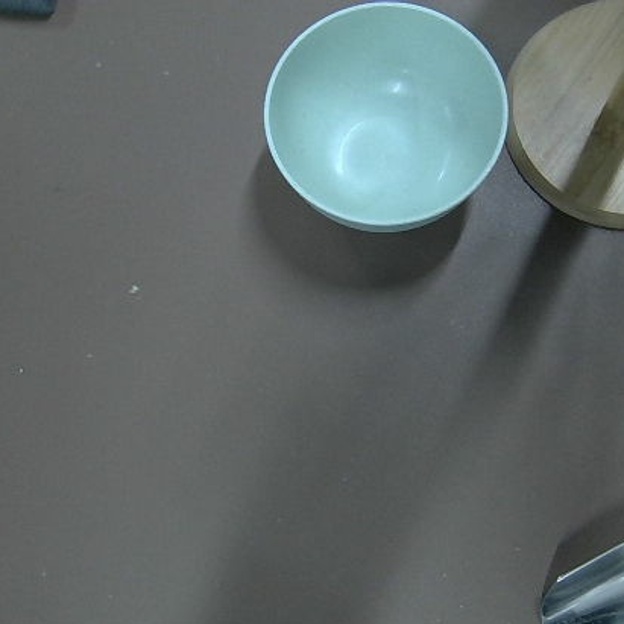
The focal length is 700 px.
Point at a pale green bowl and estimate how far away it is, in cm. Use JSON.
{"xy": [386, 113], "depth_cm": 43.6}
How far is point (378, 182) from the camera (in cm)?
43.1
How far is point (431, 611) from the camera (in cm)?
39.2
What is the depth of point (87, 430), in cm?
41.9
